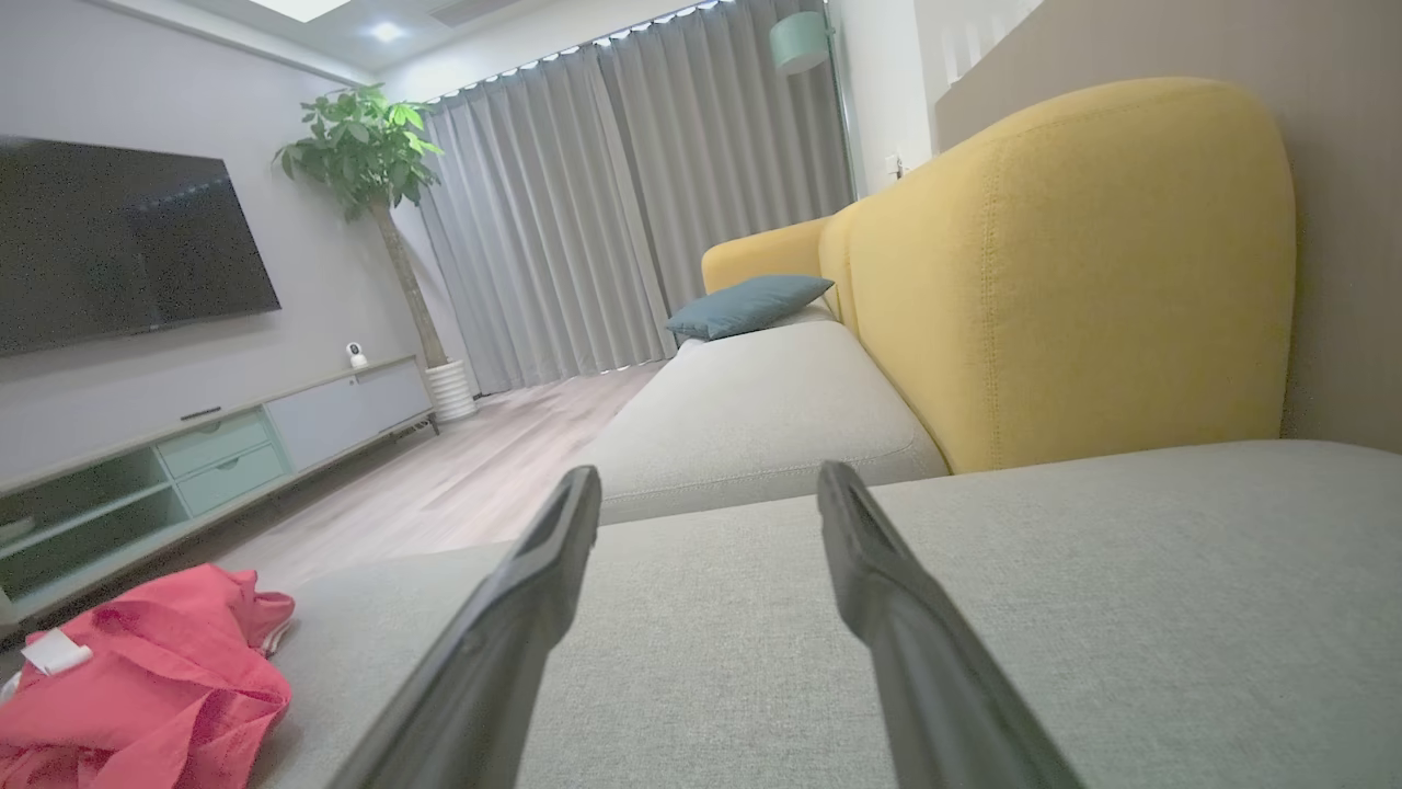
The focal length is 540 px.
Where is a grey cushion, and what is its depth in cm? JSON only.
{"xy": [776, 401], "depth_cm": 85.5}
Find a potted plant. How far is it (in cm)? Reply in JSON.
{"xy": [363, 151], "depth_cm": 293.3}
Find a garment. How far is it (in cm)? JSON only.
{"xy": [153, 719], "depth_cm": 32.6}
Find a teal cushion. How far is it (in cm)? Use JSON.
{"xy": [742, 308], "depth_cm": 174.9}
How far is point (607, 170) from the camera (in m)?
3.602
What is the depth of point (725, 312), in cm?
175.0
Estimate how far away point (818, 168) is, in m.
3.420
